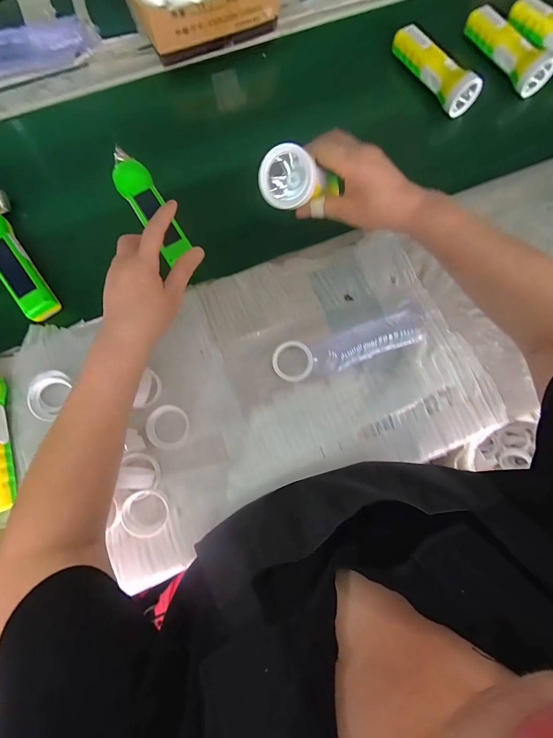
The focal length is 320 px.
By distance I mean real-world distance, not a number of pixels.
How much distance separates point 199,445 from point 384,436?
9.41 inches

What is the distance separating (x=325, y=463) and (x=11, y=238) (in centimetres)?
51.5

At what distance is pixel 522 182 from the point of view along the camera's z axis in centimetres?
46.4

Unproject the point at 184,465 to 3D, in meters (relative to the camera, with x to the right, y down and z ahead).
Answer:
(-0.115, 0.122, 0.400)

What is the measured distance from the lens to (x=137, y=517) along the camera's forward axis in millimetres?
379

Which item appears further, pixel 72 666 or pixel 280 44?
pixel 280 44

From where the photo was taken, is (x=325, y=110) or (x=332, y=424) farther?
(x=325, y=110)

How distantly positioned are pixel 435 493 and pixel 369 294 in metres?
0.289

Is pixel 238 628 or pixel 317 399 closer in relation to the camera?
pixel 238 628

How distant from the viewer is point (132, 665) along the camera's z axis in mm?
179

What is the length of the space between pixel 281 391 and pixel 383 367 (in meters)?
0.144

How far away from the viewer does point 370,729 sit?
14.2 cm

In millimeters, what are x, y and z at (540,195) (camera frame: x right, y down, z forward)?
(382, -251, 462)

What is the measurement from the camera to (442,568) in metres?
0.178

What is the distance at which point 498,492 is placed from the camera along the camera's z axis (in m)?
0.234

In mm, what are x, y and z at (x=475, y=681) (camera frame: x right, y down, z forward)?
(89, 139, 142)

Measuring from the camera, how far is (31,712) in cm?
17.2

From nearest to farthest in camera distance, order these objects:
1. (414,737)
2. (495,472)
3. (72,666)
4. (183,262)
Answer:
(414,737) → (72,666) → (495,472) → (183,262)

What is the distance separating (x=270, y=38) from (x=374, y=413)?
594 mm

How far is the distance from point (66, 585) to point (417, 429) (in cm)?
39.2

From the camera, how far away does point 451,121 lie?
0.496 meters

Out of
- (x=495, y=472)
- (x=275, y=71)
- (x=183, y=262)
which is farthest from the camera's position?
(x=275, y=71)

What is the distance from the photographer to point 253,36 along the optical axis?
0.486m
